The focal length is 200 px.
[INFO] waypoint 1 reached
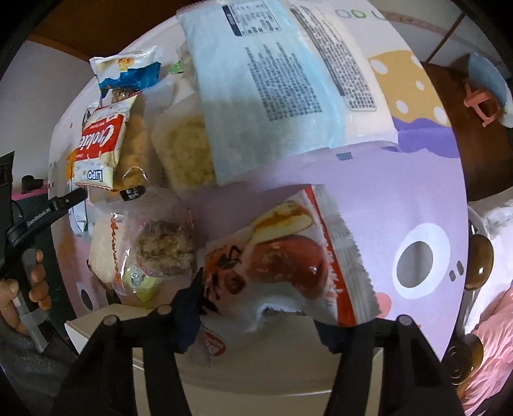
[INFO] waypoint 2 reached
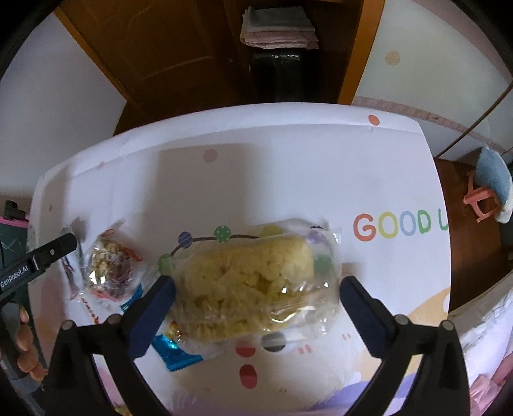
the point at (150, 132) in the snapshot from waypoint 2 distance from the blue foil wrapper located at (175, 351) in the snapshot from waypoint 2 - 20.5 cm
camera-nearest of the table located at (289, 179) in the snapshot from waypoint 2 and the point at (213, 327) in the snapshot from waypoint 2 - the point at (213, 327) in the snapshot from waypoint 2
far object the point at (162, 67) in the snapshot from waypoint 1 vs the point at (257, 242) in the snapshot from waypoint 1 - the point at (162, 67) in the snapshot from waypoint 1
